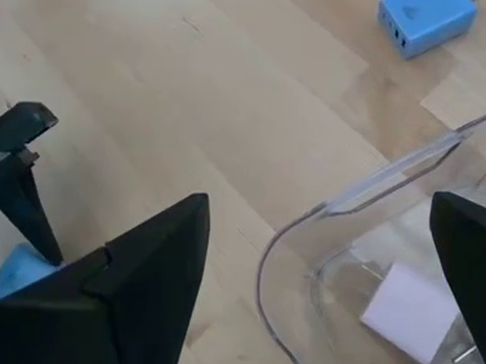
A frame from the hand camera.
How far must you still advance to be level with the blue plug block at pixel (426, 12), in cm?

The blue plug block at pixel (426, 12): 22.1 centimetres.

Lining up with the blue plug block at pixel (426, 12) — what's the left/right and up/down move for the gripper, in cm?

That's 9.1 centimetres to the right and 3.5 centimetres up.

